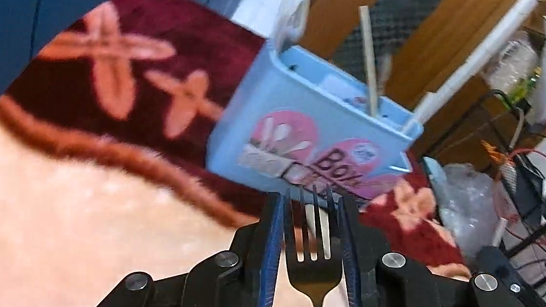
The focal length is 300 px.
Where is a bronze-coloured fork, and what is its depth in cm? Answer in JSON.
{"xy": [319, 275], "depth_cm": 10.7}
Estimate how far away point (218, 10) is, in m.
1.375
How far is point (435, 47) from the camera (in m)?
1.456
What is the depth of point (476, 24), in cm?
135.5
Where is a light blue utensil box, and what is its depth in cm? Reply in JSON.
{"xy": [291, 123], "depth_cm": 22.8}
